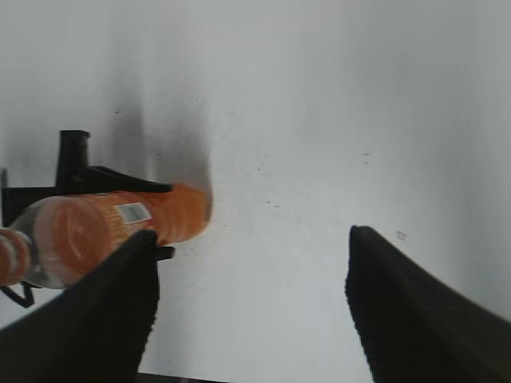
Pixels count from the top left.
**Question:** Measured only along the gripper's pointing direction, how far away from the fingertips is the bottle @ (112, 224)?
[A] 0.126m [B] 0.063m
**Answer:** [A]

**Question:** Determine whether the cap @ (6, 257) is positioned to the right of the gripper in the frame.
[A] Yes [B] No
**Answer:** [B]

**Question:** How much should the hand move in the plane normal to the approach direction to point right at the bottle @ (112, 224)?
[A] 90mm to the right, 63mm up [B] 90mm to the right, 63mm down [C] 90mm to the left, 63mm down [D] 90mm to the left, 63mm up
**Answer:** [C]

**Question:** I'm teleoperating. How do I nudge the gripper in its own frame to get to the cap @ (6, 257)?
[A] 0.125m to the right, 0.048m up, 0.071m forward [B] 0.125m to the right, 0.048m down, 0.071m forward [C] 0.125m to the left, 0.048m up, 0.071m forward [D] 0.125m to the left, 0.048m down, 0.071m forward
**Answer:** [D]

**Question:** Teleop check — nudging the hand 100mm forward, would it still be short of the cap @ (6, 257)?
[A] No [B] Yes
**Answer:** [A]

